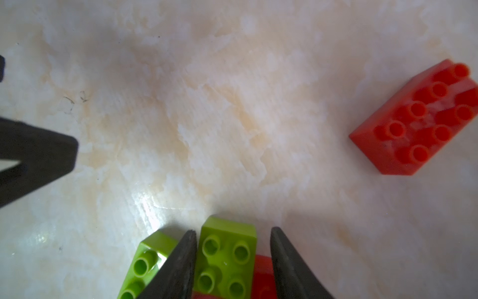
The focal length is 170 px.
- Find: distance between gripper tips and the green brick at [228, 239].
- Around 7 millimeters
